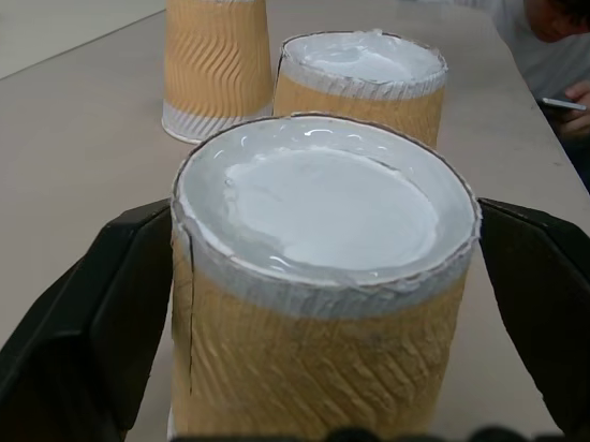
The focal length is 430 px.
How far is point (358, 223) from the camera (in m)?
0.073
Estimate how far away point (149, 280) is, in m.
0.078
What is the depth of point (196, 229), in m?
0.063
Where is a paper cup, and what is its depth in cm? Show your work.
Location: (218, 71)
Edges: (165, 55), (268, 59)
Size in the image = sqrt((268 - 165)^2 + (59 - 55)^2) = 103 px
Real size ≈ 5.6 cm
Depth = focal length * real size / size in the image = 430 * 5.6 / 103 = 23.4 cm
